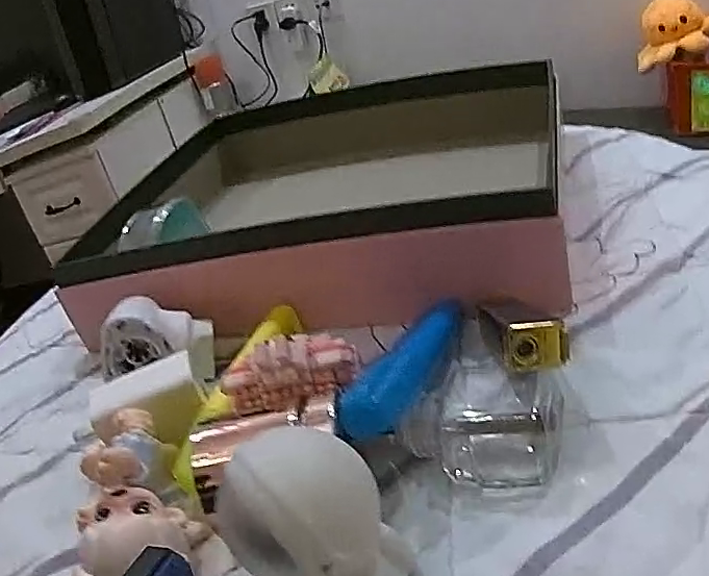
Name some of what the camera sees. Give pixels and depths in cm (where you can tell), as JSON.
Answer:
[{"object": "blue tube", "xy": [403, 373], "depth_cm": 21.2}, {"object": "glass bottle", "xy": [502, 425]}]

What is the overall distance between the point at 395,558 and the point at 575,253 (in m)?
0.186

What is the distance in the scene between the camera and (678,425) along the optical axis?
19.5 centimetres

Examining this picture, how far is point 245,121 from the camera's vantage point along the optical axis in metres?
0.512

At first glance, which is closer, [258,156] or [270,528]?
[270,528]

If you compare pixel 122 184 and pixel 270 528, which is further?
pixel 122 184

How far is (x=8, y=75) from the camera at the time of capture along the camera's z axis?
1.612m

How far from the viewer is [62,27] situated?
1.282 metres

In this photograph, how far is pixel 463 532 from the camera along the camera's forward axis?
0.186 metres

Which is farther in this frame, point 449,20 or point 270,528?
point 449,20

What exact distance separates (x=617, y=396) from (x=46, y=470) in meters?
0.256

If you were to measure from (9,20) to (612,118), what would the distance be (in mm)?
1594

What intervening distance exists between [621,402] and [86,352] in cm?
29.8

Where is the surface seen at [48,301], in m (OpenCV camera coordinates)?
(-0.237, 0.004, 0.456)

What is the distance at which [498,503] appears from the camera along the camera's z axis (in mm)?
192

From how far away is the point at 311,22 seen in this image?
1.460m

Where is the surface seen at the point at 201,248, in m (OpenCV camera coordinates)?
(-0.073, -0.020, 0.302)

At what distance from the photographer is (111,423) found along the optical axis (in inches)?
9.67
